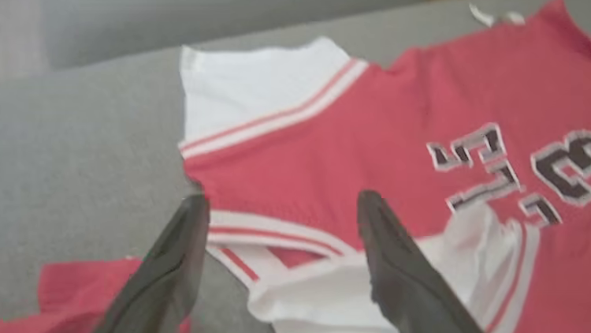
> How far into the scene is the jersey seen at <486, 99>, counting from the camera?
roughly 29.2 centimetres
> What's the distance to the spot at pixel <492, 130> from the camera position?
roughly 27.3 centimetres
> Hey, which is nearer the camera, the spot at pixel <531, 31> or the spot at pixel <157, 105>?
the spot at pixel <157, 105>
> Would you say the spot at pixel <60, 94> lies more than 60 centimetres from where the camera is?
no
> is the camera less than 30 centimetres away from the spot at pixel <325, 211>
yes
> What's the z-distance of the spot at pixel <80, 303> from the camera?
roughly 14.5 centimetres
